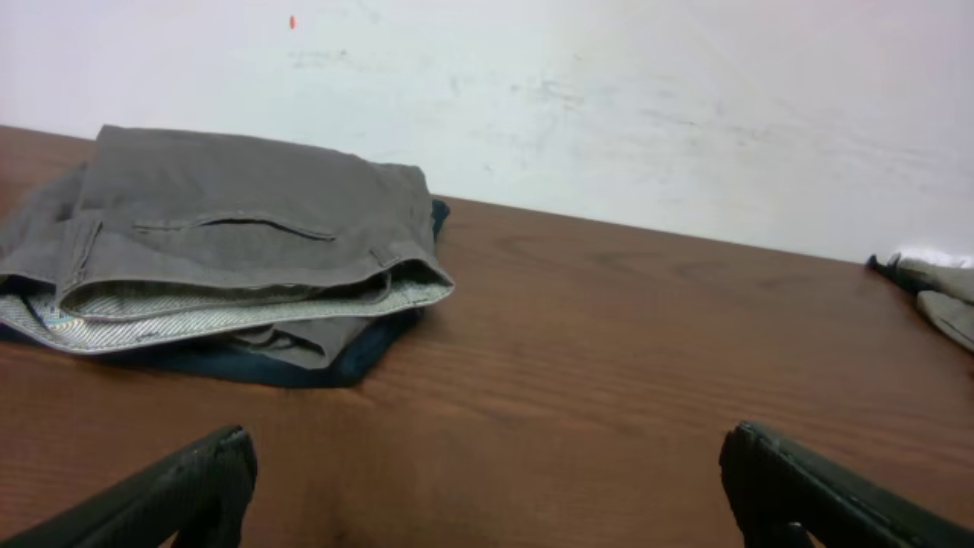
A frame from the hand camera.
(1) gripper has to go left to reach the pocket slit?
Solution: yep
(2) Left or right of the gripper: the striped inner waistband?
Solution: left
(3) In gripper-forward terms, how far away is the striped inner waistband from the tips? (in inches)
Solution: about 6.4 inches
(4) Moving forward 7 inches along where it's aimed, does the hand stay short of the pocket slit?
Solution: yep
